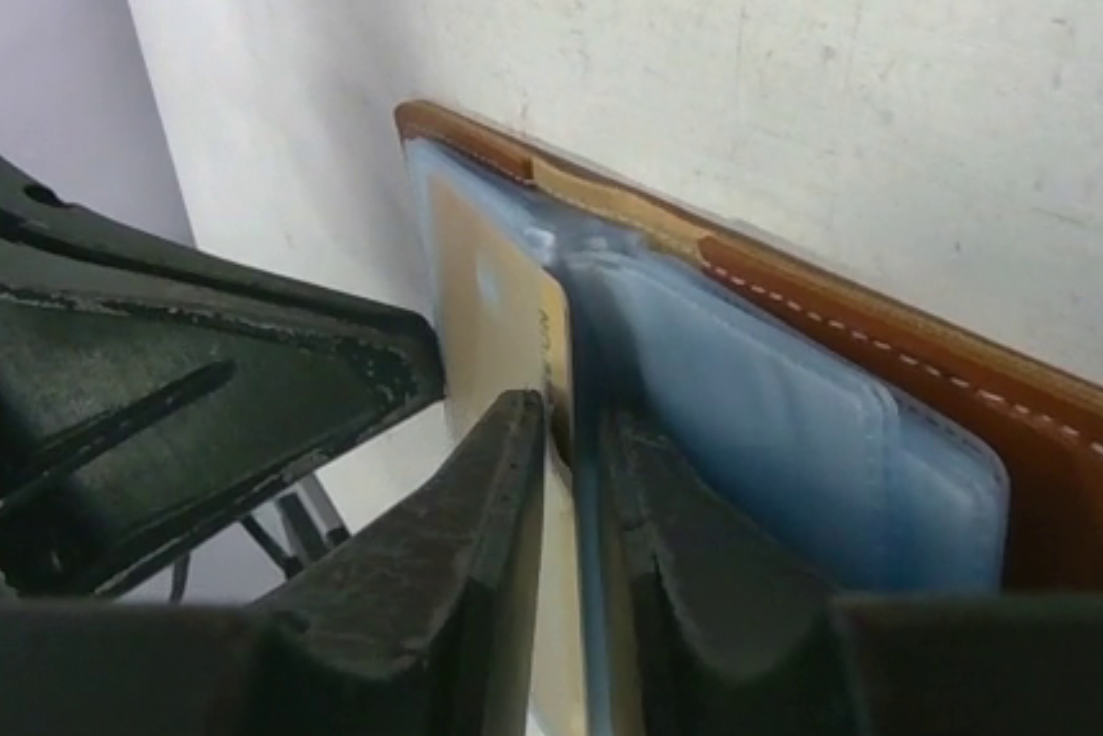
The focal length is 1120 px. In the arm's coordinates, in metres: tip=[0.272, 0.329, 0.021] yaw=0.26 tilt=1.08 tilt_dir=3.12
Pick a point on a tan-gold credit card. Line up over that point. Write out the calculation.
Tan-gold credit card: at (506, 309)
Where the gripper would land: (569, 416)
Offset right in the picture ≈ -0.021 m
Offset up in the picture ≈ 0.003 m
Picture right, in the arm's axes = (cos(yaw), sin(yaw)) = (cos(0.26), sin(0.26)) = (0.966, 0.257)
Picture up, in the arm's axes = (-sin(yaw), cos(yaw)) = (-0.257, 0.966)
Move = offset right × picture right + offset up × picture up = -0.021 × (0.966, 0.257) + 0.003 × (-0.257, 0.966) = (-0.021, -0.002) m
Goal = tip + move = (0.272, 0.329) + (-0.021, -0.002) = (0.251, 0.327) m
Distance to move = √((-0.021)² + (-0.002)²) = 0.021 m
Lined up before moving (within 0.02 m)? 0.021 ≥ 0.02, so no
